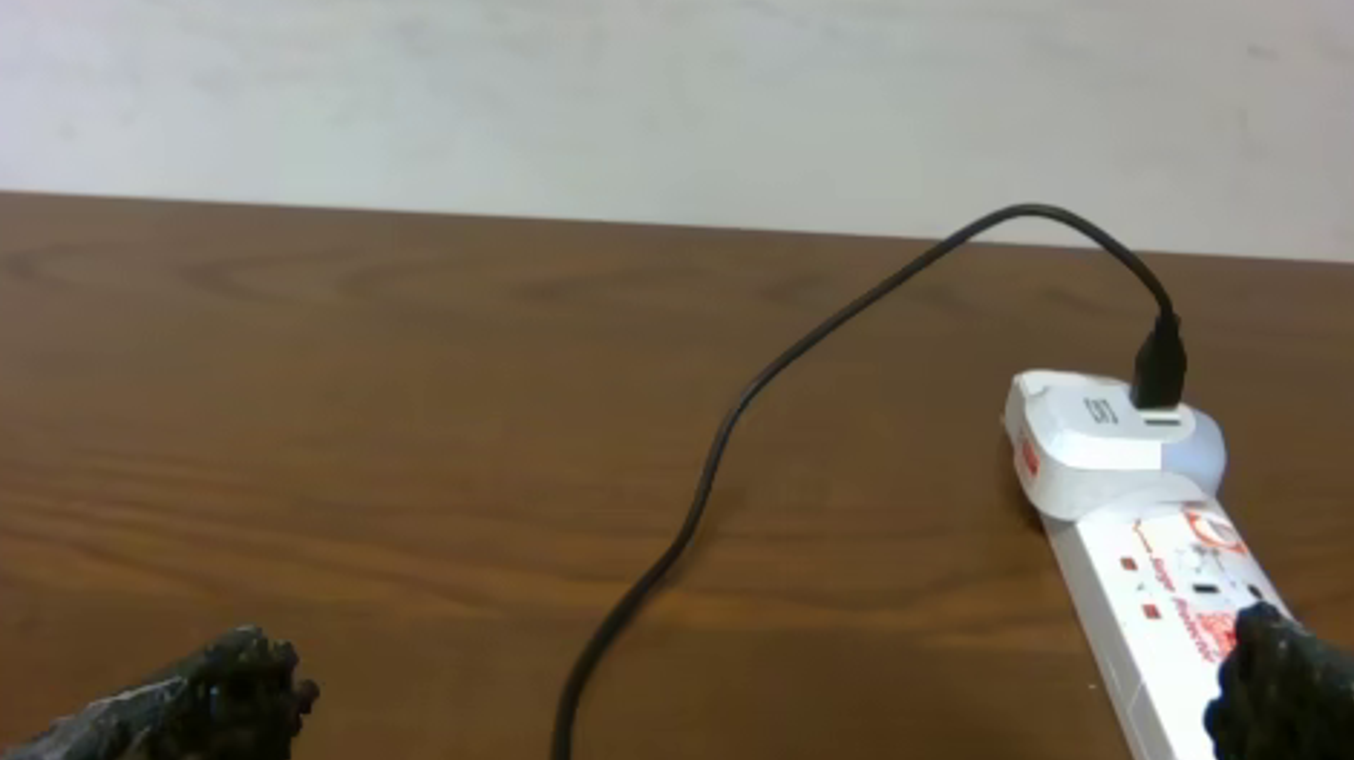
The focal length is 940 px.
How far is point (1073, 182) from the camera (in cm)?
60.3
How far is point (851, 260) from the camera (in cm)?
58.4
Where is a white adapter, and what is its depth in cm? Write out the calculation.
Position in the image: (1122, 464)
Opposite edges: (1079, 617), (1247, 548)
Size in pixels = sqrt((1247 - 1079)**2 + (617 - 548)**2) = 182 px
True size ~ 6.4 cm
Depth = focal length * true size / size in pixels = 940 * 6.4 / 182 = 33.1 cm
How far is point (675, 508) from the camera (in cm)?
37.4
